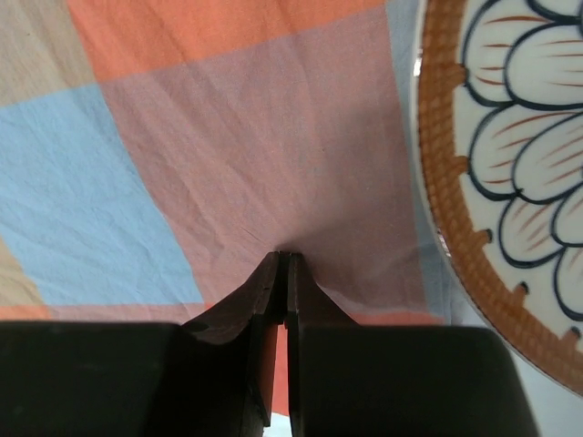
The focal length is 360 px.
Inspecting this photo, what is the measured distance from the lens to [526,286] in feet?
0.33

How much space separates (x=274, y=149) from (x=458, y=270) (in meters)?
0.07

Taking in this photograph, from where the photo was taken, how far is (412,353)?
32mm

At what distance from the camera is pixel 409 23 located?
95 millimetres

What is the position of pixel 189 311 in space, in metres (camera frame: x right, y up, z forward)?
(-0.052, -0.045, 0.168)

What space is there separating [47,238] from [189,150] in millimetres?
96

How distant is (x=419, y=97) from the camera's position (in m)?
0.07

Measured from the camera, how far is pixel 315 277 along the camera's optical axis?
13.6 centimetres

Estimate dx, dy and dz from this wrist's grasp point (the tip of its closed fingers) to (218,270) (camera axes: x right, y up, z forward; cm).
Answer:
(-2.8, -0.4, 0.1)

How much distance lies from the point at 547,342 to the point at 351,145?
80 mm

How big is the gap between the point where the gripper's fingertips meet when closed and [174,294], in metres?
0.06

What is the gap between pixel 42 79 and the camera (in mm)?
127

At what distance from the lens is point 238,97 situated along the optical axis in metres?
0.11

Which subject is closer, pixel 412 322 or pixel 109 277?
pixel 412 322

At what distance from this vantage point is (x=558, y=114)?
0.10m

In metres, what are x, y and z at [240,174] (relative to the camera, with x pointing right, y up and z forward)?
(-0.021, 0.014, 0.123)

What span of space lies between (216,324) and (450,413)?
57 millimetres

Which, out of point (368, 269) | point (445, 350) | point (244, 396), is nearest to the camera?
point (445, 350)

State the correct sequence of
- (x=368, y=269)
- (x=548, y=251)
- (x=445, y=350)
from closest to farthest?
(x=445, y=350) → (x=548, y=251) → (x=368, y=269)

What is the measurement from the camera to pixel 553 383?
0.14 meters

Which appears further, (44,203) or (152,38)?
(44,203)

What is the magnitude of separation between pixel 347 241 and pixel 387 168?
0.098 ft

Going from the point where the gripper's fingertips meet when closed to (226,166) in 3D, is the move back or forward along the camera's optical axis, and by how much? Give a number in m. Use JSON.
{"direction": "back", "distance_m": 0.026}

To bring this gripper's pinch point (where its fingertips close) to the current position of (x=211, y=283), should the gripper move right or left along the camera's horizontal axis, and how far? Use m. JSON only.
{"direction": "left", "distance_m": 0.032}

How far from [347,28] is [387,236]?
2.54 inches

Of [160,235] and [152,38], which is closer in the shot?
[152,38]

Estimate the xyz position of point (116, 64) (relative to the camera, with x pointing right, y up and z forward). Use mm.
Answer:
(-59, 49, 114)
